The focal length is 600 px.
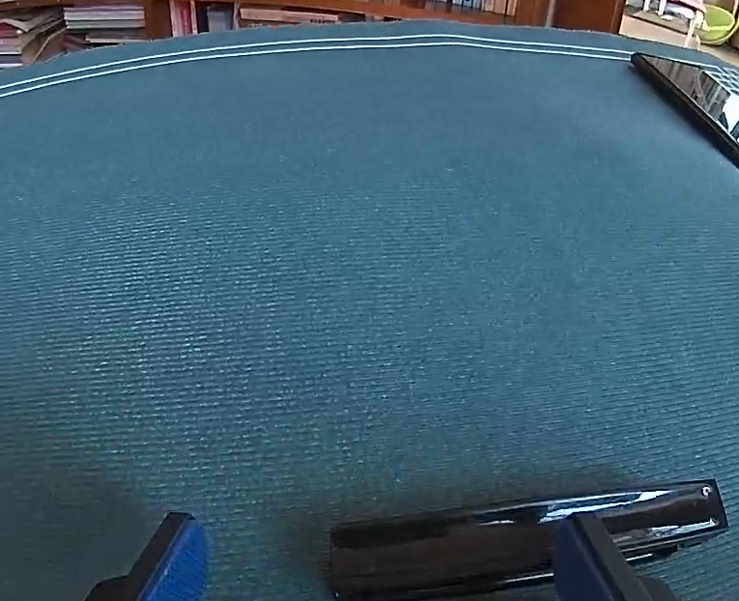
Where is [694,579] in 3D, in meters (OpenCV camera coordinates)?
(0.090, 0.074, 0.133)

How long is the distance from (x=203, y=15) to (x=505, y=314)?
124.8cm

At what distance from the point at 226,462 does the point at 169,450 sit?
1.7cm

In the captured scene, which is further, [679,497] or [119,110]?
[119,110]

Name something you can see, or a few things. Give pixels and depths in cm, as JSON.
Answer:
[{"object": "glossy black oblong case", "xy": [520, 545], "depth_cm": 11.9}, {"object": "green table mat", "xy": [231, 303], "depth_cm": 19.6}, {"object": "phone", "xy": [732, 129], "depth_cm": 31.9}]

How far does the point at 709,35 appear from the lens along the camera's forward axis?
10.883 feet

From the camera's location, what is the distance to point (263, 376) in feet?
0.57

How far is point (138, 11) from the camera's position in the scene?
3.864 ft

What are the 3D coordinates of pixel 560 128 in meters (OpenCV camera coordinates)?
(0.103, -0.095, 0.302)

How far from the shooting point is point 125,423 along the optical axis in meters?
0.16

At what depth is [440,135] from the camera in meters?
0.28

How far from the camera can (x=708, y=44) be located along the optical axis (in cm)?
341.4

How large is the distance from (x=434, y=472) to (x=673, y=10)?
3139 millimetres

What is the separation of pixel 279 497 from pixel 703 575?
121 mm

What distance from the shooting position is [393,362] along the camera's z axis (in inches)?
7.14

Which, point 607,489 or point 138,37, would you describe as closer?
point 607,489

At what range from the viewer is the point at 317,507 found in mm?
146

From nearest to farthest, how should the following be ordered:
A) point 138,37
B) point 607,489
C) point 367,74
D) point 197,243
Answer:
point 607,489 → point 197,243 → point 367,74 → point 138,37
